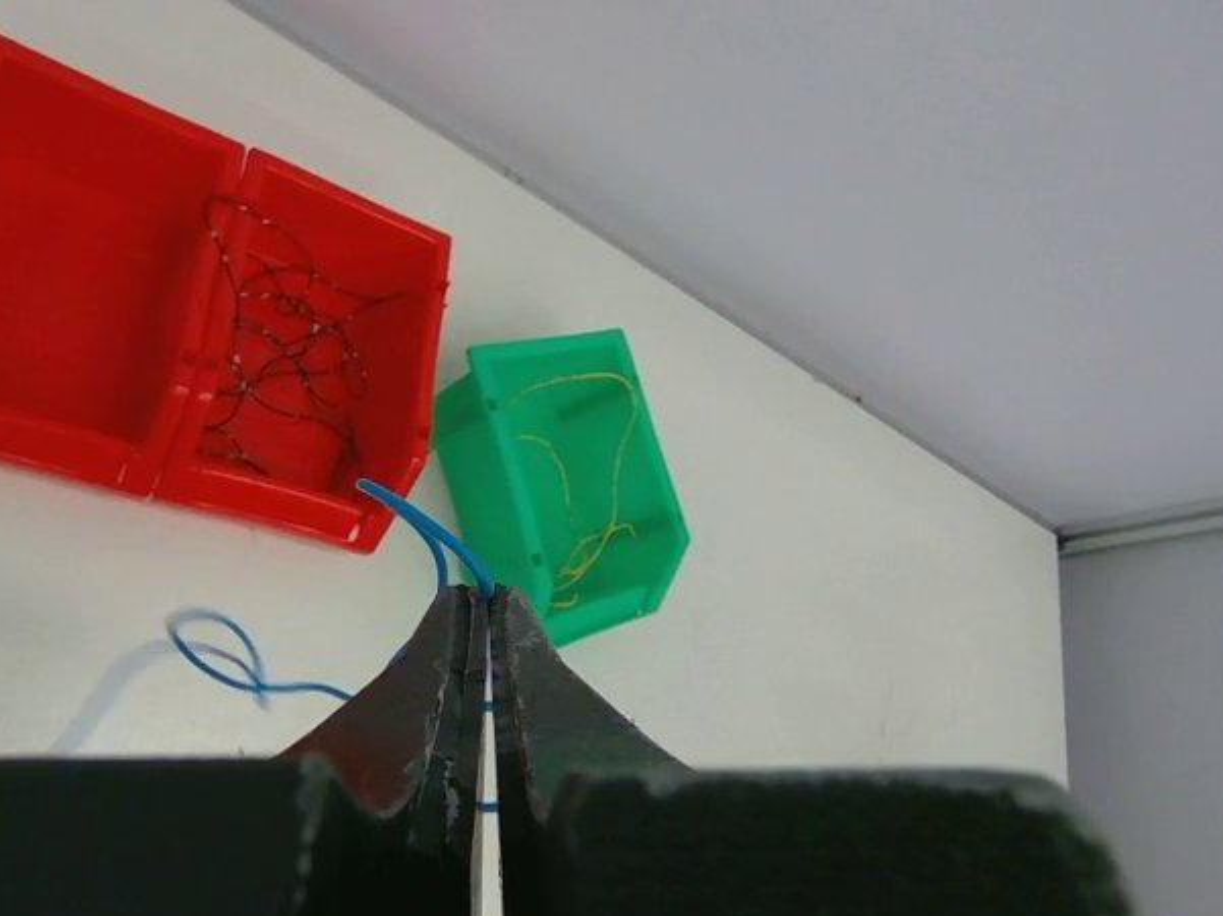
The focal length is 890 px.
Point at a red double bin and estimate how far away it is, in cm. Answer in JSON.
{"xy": [78, 253], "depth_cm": 46.0}
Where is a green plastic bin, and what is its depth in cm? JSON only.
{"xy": [544, 436], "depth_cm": 56.4}
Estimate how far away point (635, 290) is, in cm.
68.9
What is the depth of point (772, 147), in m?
0.610
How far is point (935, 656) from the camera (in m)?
0.781
